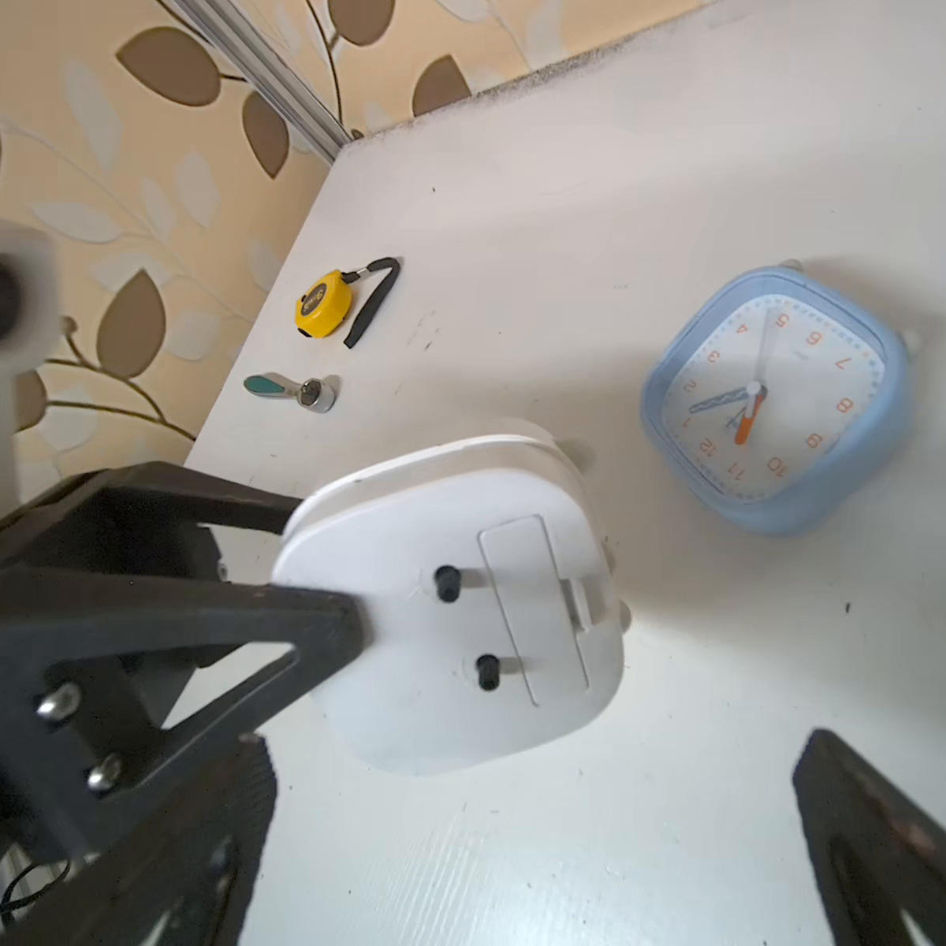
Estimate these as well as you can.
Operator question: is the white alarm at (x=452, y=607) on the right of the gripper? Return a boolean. False
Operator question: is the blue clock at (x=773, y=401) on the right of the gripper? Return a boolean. True
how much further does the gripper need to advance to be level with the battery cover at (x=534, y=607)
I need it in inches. 1.8 in in the pointing direction.
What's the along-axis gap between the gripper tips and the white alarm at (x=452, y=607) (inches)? Around 1.8 in to go.
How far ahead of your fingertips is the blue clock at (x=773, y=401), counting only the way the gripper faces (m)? Still 0.143 m.
